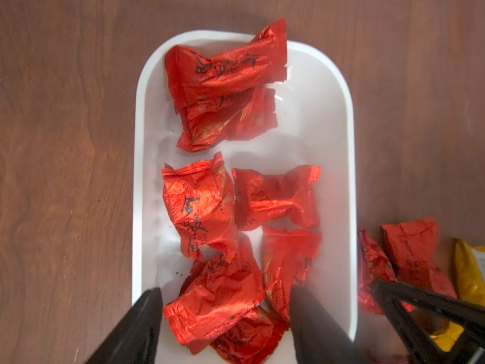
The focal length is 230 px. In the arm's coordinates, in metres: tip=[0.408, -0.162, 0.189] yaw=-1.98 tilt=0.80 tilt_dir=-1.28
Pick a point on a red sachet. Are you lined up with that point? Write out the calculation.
Red sachet: at (197, 193)
Where the gripper would land, going straight down: (123, 218)
Error right in the image: about 0.034 m
Error up in the image: about 0.029 m
Image right, in the arm's axes = (cos(yaw), sin(yaw)) = (cos(-1.98), sin(-1.98)) = (-0.398, -0.917)
Image up, in the arm's axes = (-sin(yaw), cos(yaw)) = (0.917, -0.398)
Move = error right * image right + error up * image up = 0.034 * (-0.398, -0.917) + 0.029 * (0.917, -0.398) = (0.013, -0.043) m
Goal = tip + move = (0.408, -0.162) + (0.013, -0.043) = (0.421, -0.205) m
Length of the move = sqrt(0.013^2 + (-0.043)^2) = 0.045 m
Lined up (within 0.02 m)? 0.045 >= 0.02, so no
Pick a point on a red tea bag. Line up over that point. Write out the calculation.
Red tea bag: at (290, 248)
Where the gripper would land, going straight down: (123, 218)
Error right in the image: about 0.109 m
Error up in the image: about -0.019 m
Image right, in the arm's axes = (cos(yaw), sin(yaw)) = (cos(-1.98), sin(-1.98)) = (-0.398, -0.917)
Image up, in the arm's axes = (-sin(yaw), cos(yaw)) = (0.917, -0.398)
Move = error right * image right + error up * image up = 0.109 * (-0.398, -0.917) + (-0.019) * (0.917, -0.398) = (-0.061, -0.092) m
Goal = tip + move = (0.408, -0.162) + (-0.061, -0.092) = (0.347, -0.254) m
Length of the move = sqrt((-0.061)^2 + (-0.092)^2) = 0.110 m
Lined up before moving (within 0.02 m)? 0.110 >= 0.02, so no
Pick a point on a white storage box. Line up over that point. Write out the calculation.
White storage box: at (312, 138)
Where the gripper would land, going straight down: (123, 218)
Error right in the image: about 0.152 m
Error up in the image: about 0.076 m
Image right, in the arm's axes = (cos(yaw), sin(yaw)) = (cos(-1.98), sin(-1.98)) = (-0.398, -0.917)
Image up, in the arm's axes = (-sin(yaw), cos(yaw)) = (0.917, -0.398)
Move = error right * image right + error up * image up = 0.152 * (-0.398, -0.917) + 0.076 * (0.917, -0.398) = (0.009, -0.170) m
Goal = tip + move = (0.408, -0.162) + (0.009, -0.170) = (0.417, -0.332) m
Length of the move = sqrt(0.009^2 + (-0.170)^2) = 0.170 m
Lined up before moving (within 0.02 m)? 0.170 >= 0.02, so no
